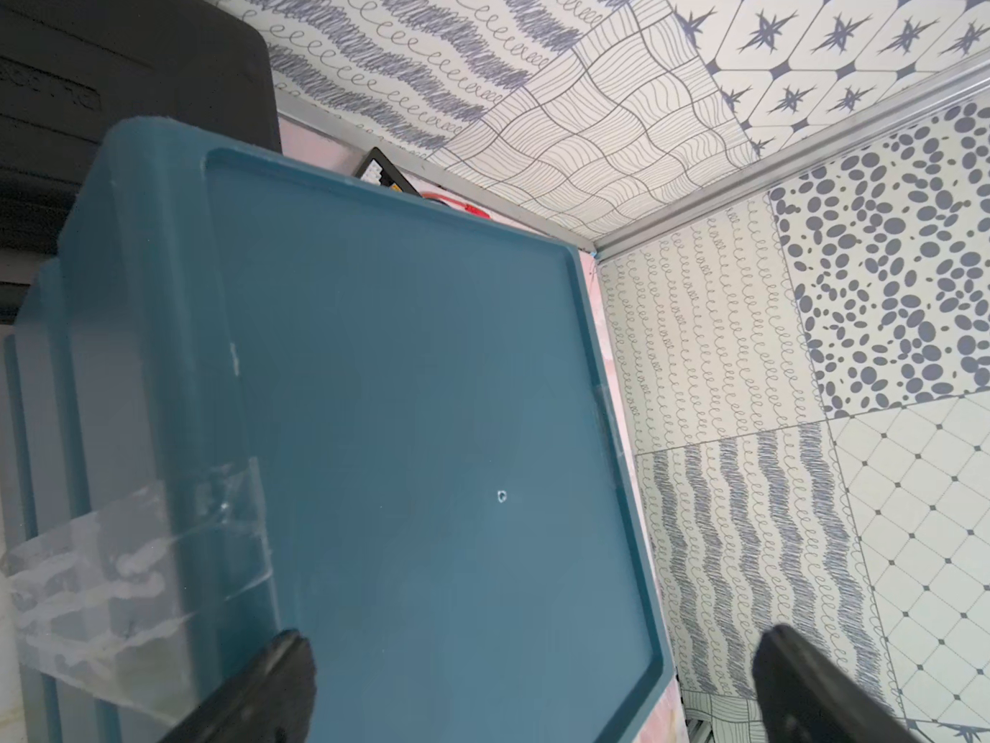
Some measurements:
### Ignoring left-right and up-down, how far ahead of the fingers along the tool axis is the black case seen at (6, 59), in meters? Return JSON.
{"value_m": 0.186}

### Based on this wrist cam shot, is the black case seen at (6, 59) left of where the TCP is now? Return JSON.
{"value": true}

